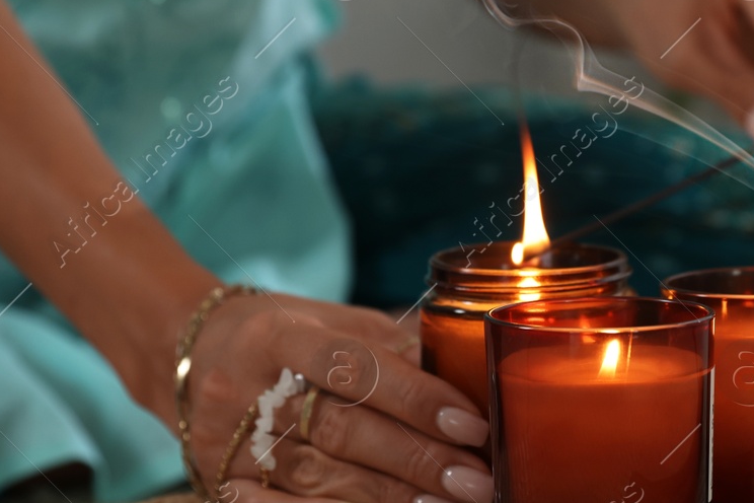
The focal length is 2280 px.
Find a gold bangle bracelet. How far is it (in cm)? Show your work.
Location: (187, 369)
Edges: (187, 484), (217, 286)
Size in pixels = √((217 − 187)² + (484 − 286)²) = 200 px
True size ≈ 6.9 cm
Distance = focal length × true size / size in pixels = 2280 × 6.9 / 200 = 78.7 cm
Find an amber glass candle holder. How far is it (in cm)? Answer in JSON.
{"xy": [603, 443], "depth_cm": 66.7}
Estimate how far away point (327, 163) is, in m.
1.222
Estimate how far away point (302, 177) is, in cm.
117.4
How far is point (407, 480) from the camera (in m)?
0.742
